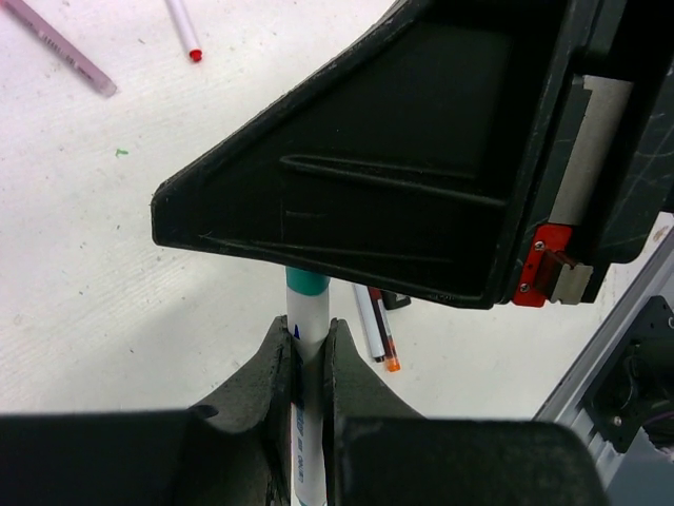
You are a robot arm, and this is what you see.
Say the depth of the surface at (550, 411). Approximately 40.0 centimetres.
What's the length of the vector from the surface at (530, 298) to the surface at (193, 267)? Around 23.9 centimetres.
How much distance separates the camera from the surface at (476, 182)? Its depth is about 9.0 centimetres.
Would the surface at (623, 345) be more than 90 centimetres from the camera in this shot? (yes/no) no
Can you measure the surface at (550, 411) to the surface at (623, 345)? Roughly 13.7 centimetres.
